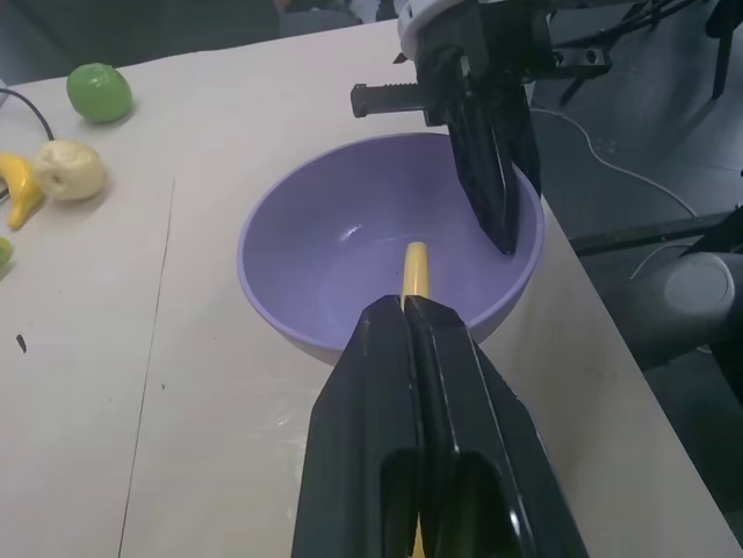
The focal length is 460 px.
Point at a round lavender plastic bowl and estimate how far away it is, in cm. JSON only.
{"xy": [326, 237], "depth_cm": 24.5}
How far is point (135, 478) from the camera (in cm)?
31.4
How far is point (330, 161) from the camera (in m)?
0.240
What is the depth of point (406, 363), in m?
0.067
